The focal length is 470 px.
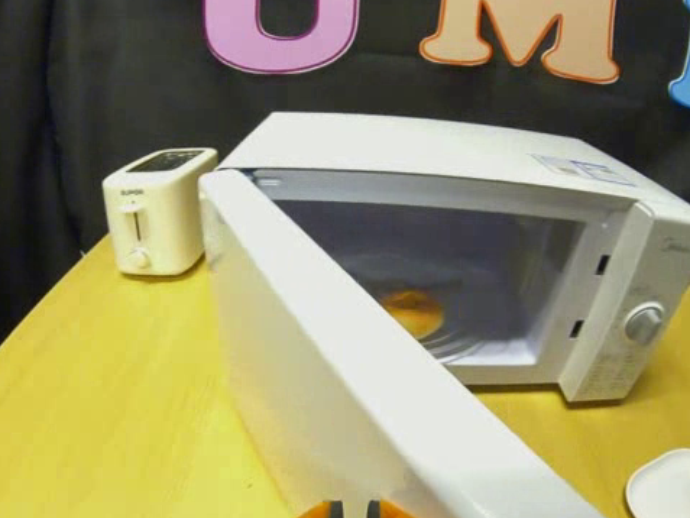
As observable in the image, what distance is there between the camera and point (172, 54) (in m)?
0.714

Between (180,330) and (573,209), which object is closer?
(573,209)

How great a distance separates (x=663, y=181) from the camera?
0.709 m

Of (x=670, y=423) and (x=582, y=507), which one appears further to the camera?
(x=670, y=423)

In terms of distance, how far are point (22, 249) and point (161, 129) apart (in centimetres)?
36.9

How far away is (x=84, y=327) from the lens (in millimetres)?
503

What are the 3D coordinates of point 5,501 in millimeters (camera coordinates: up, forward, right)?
(-222, 263, -299)

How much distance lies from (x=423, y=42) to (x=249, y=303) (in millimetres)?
622

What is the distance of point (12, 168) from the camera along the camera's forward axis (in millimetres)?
665

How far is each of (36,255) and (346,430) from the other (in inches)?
33.87

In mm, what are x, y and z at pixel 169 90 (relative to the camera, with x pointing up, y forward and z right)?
(354, 746, -313)

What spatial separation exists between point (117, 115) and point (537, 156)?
2.379ft

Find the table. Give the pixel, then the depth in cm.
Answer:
(83,465), 32.0 cm

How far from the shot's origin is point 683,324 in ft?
1.770

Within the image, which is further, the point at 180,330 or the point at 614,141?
the point at 614,141

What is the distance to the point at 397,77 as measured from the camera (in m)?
0.703

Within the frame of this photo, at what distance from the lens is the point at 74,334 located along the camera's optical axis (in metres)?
0.487

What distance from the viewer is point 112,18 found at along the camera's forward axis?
662 mm
